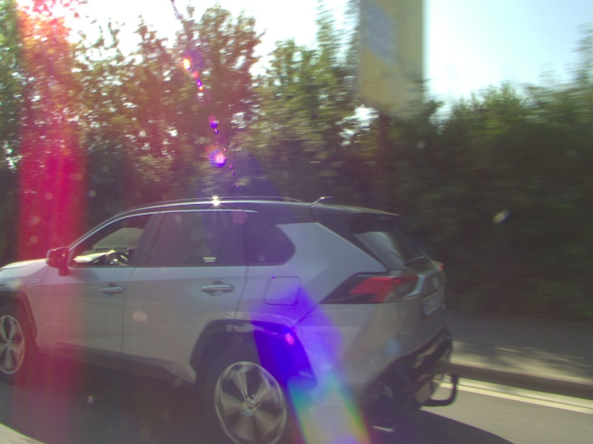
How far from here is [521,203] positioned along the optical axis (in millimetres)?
6570

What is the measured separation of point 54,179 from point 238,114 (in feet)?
16.8

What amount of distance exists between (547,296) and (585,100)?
3336mm

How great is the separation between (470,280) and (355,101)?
4.57m

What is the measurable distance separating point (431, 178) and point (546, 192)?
1.62 m

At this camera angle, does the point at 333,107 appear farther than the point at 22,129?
No

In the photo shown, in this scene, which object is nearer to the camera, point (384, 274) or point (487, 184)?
point (384, 274)

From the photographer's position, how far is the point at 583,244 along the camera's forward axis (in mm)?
6931

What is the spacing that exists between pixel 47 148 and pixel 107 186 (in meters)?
1.61

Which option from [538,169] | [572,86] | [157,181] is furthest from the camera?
[157,181]

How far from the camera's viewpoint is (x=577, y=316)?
667 cm

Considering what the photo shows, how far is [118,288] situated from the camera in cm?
346

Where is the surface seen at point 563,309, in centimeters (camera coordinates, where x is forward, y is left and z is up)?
(684, -363, -115)

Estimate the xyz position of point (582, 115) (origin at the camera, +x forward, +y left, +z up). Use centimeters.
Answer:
(757, -431, 157)

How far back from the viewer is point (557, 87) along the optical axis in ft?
25.3

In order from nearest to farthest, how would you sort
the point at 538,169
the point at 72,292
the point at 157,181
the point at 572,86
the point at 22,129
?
the point at 72,292 → the point at 538,169 → the point at 572,86 → the point at 157,181 → the point at 22,129

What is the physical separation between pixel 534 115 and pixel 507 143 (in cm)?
68

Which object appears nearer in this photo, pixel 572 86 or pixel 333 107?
pixel 572 86

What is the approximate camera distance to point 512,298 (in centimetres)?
720

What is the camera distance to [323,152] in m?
8.62

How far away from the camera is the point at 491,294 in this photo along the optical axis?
7.05 m

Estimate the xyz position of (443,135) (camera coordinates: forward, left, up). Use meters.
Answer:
(8.71, -2.61, 1.50)

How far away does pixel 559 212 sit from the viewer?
7.01 meters
